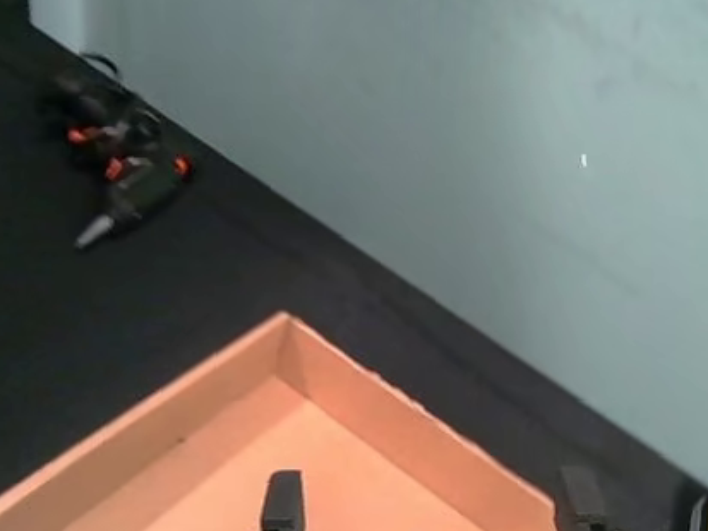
How far into the scene is the spot at [590, 89], counting from the camera (centimeters)? Digits only. -> 60.5
How far from the camera would you say the spot at [165, 228] is (centimeters)? Digits only. -> 42.7
The spot at [419, 120] closer than 100 cm to the lens? Write 1 for yes and 0 for no. -> 1
Which is nearest the camera out of the spot at [383, 326] and the spot at [295, 209]? -> spot at [383, 326]
How far is the spot at [415, 33] from where the picture was taken (centimeters)? Digits only. -> 68.7
Where along the depth axis is the spot at [247, 48], counting from the camera (centimeters)? Digits only. -> 82.7
